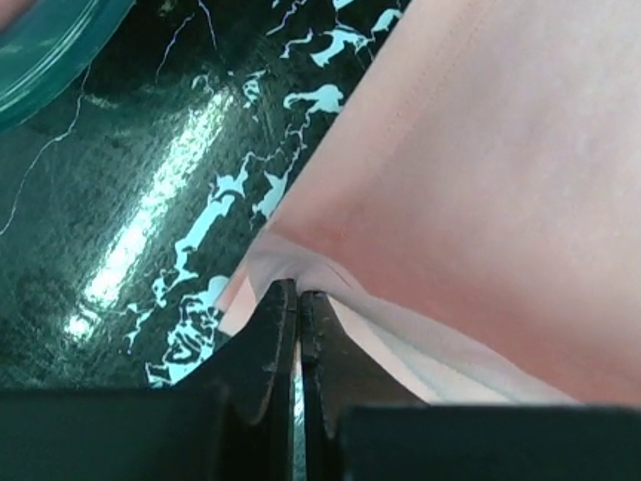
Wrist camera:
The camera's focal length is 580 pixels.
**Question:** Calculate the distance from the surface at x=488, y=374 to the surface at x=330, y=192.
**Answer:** About 90 millimeters, straight-line.

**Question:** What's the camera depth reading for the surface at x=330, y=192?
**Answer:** Looks like 206 millimeters.

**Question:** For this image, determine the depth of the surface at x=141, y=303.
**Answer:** That's 215 millimeters.

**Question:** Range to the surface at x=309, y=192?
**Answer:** Estimated at 207 millimeters.

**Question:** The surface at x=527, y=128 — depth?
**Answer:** It's about 202 millimeters away.

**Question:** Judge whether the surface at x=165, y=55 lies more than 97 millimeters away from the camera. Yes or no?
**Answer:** yes

